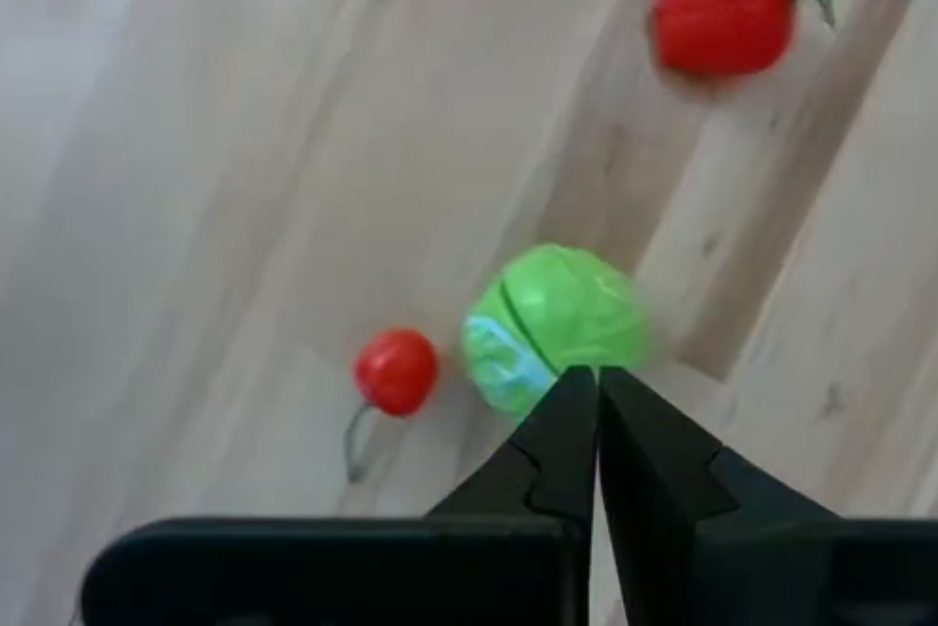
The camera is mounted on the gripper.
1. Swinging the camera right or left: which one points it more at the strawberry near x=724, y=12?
right
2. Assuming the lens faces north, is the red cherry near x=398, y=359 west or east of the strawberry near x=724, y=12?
west
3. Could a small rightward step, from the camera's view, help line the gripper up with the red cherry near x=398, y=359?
no
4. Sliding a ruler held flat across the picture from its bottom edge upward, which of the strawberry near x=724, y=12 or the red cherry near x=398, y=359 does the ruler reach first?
the red cherry
